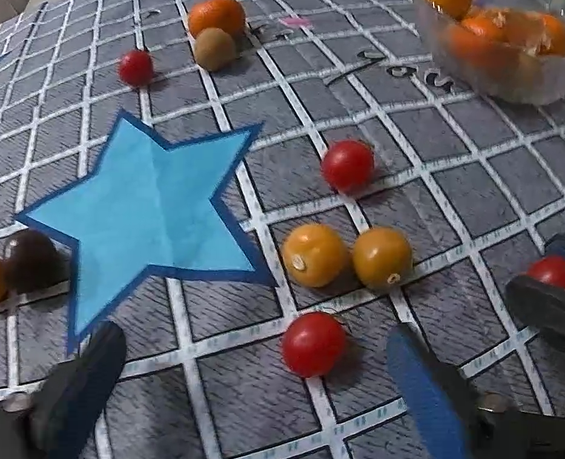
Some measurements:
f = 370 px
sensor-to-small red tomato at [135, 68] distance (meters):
0.20
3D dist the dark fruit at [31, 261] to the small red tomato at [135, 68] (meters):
0.13
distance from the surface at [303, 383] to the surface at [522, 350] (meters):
0.09
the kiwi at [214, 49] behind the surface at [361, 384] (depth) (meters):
0.08
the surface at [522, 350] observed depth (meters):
0.12
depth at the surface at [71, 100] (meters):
0.21
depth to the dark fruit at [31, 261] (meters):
0.13
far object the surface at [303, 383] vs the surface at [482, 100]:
surface at [482, 100]
